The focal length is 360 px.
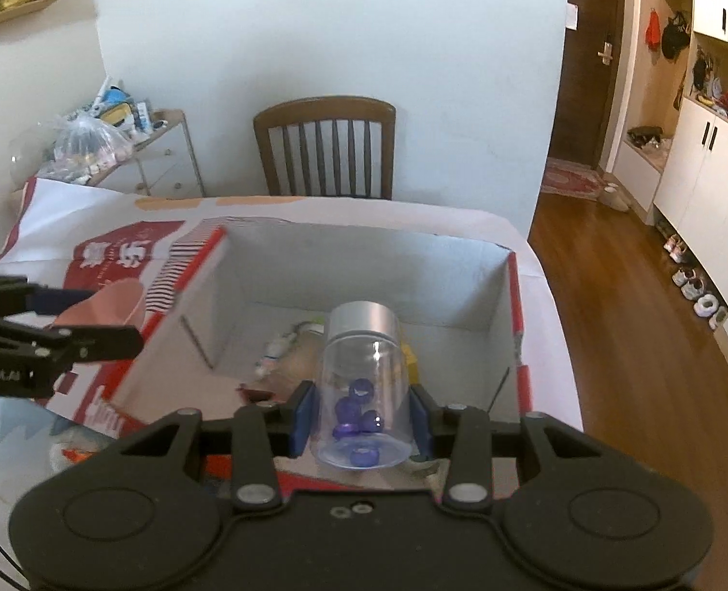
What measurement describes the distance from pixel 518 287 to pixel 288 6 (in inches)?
43.88

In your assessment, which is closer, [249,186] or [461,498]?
[461,498]

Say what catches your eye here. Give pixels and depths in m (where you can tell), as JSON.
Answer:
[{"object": "red box", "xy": [513, 363], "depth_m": 0.226}, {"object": "clear jar", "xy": [362, 387]}]

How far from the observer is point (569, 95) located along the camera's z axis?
6.864 feet

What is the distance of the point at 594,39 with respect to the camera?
5.690 feet

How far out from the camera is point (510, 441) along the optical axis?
8.3cm

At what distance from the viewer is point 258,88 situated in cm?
103.2

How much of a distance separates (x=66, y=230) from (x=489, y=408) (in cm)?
86.4

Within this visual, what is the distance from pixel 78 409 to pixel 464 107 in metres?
1.21

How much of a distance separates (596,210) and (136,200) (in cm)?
254.8

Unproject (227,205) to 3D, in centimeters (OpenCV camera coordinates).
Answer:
(-23.7, -15.7, 58.2)

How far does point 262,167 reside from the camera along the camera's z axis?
4.076 feet

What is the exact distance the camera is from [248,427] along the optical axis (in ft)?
0.26

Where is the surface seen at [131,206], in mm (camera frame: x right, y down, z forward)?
(-491, -193, 631)

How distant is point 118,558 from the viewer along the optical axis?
0.03 metres

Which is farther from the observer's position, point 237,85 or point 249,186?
point 249,186

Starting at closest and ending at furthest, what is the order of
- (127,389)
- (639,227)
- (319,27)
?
(127,389)
(319,27)
(639,227)

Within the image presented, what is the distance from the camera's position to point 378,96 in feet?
3.36
